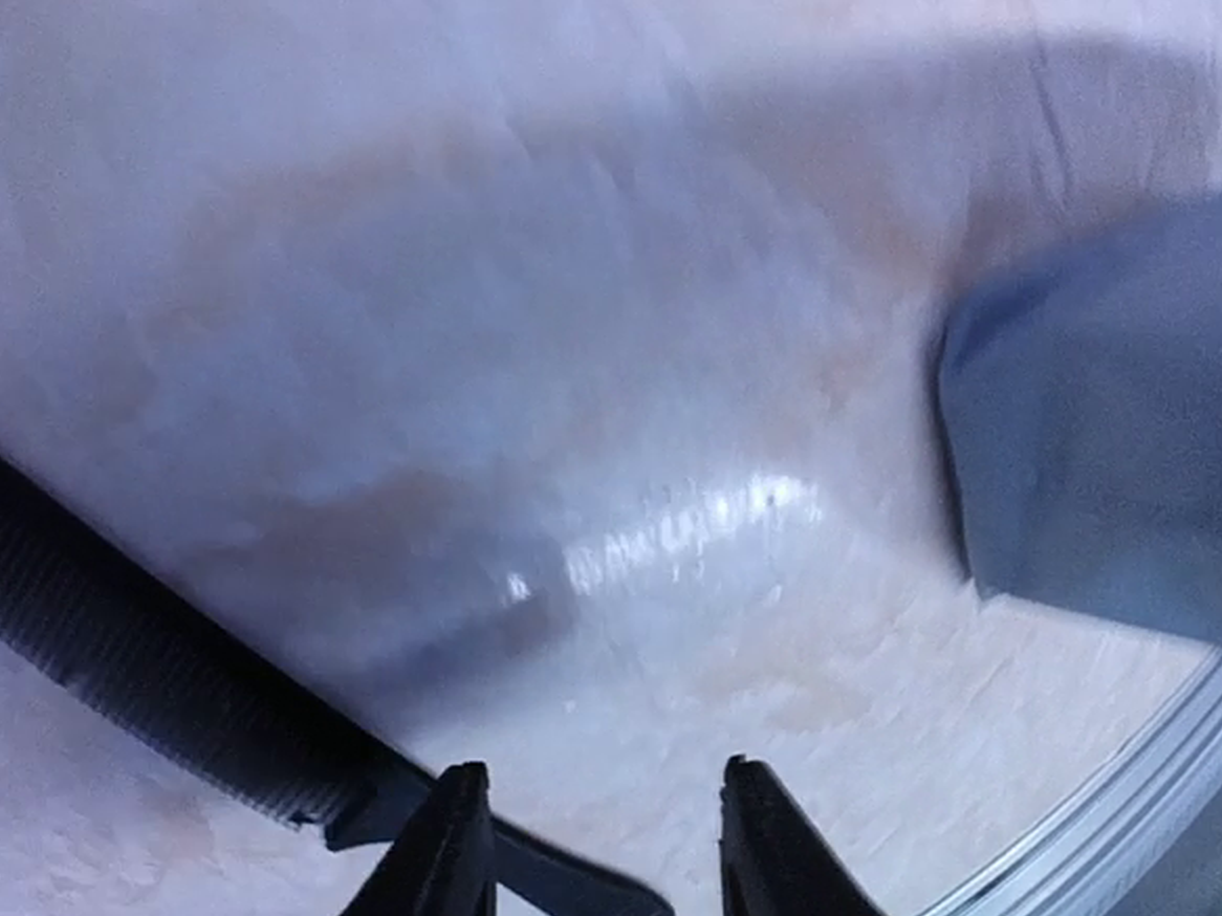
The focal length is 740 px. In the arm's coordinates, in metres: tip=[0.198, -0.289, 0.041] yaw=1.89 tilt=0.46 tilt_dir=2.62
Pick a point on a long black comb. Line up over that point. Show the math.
Long black comb: at (11, 554)
Going straight down, the gripper lands at: (537, 688)
Offset right in the image ≈ -0.087 m
Offset up in the image ≈ 0.033 m
Image right, in the arm's axes = (cos(yaw), sin(yaw)) = (cos(1.89), sin(1.89)) = (-0.314, 0.949)
Image up, in the arm's axes = (-sin(yaw), cos(yaw)) = (-0.949, -0.314)
Move = offset right * image right + offset up * image up = -0.087 * (-0.314, 0.949) + 0.033 * (-0.949, -0.314) = (-0.004, -0.093) m
Goal = tip + move = (0.198, -0.289) + (-0.004, -0.093) = (0.194, -0.382) m
Distance to move = sqrt((-0.004)^2 + (-0.093)^2) = 0.093 m
Lined up before moving (within 0.02 m)? 0.093 >= 0.02, so no
